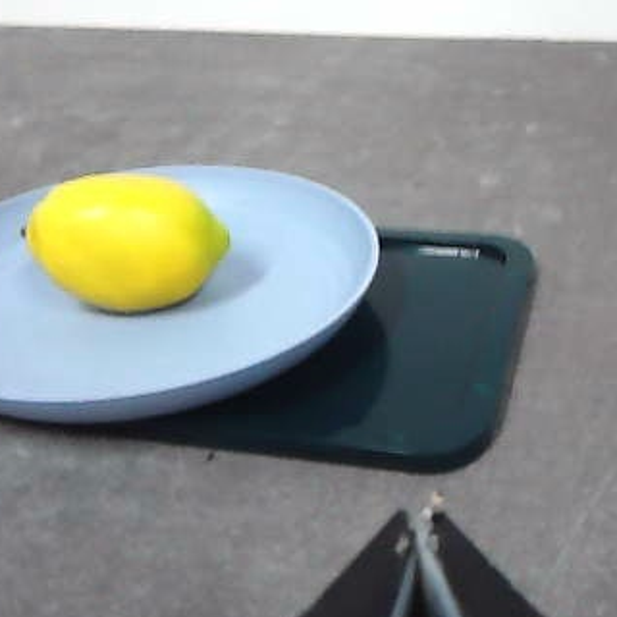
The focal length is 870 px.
- Width across the yellow lemon, please.
A) 18.4 centimetres B) 10.1 centimetres C) 33.7 centimetres D) 5.5 centimetres
- D
- From the yellow lemon at (126, 241), how far is the black tray at (405, 392)?
A) 1.2 centimetres B) 12.5 centimetres C) 5.7 centimetres D) 2.6 centimetres
- B
- How far off is the yellow lemon from whoever took this picture?
A) 62.9 centimetres B) 116.1 centimetres C) 34.1 centimetres
- C
